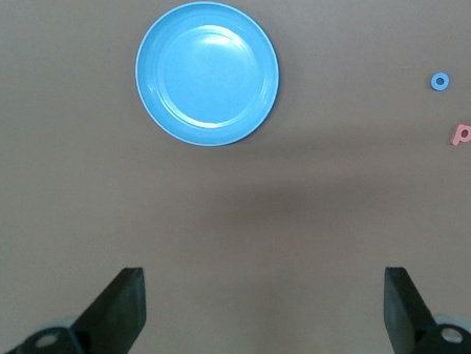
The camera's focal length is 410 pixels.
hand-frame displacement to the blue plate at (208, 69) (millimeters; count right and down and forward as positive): -108, -100, 421
